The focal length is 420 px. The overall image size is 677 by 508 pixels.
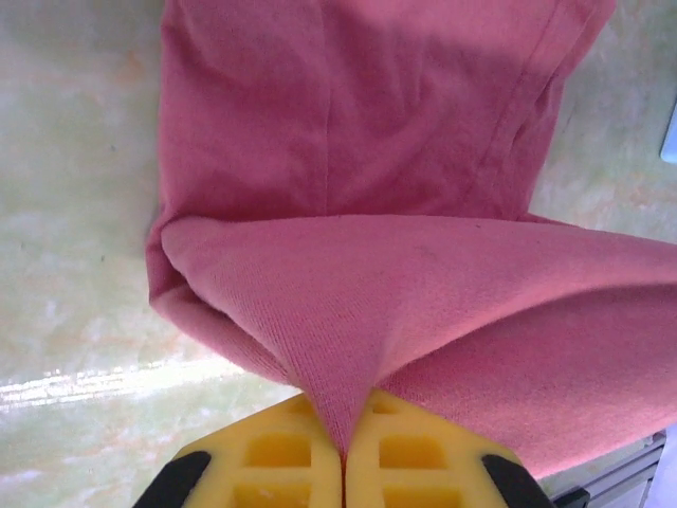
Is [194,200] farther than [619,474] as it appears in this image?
No

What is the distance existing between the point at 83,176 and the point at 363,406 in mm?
154

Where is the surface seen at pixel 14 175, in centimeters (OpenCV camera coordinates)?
(-12.4, -3.0, 15.7)

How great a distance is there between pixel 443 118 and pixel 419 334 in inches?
6.82

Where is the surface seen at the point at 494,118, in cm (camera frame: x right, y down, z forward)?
(10.0, -8.7, 26.5)

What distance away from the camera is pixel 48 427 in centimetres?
18.7

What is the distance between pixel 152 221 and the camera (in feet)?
0.611

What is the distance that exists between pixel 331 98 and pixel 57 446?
21.0 cm

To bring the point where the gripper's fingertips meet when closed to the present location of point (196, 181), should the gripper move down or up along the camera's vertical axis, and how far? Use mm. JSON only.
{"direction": "up", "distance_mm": 61}

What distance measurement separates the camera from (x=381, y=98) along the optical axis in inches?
8.66

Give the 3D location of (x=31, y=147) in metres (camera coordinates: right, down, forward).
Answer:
(-0.118, -0.041, 0.158)

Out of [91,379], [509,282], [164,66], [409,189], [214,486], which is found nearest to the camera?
[214,486]

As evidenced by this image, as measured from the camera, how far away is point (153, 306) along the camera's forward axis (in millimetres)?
185

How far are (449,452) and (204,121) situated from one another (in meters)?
0.162

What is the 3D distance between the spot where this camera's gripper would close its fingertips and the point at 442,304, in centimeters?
3.5

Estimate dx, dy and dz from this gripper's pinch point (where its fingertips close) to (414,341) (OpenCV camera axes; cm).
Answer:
(1.8, -0.8, 0.9)

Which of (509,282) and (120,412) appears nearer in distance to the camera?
(509,282)

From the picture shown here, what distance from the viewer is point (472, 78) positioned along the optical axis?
0.816 feet

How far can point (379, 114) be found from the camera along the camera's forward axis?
222 mm

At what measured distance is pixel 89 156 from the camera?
0.168m

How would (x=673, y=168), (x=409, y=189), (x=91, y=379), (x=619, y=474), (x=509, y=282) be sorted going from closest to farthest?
(x=509, y=282), (x=91, y=379), (x=409, y=189), (x=673, y=168), (x=619, y=474)

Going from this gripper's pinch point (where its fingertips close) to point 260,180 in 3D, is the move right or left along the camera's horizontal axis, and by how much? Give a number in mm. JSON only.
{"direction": "left", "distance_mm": 37}

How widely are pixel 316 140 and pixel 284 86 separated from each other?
2.9 centimetres

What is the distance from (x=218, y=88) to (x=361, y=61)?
7.5 cm

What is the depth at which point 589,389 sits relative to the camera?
143mm

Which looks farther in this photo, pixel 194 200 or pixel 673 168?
pixel 673 168

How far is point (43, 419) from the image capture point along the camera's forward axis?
0.607 feet
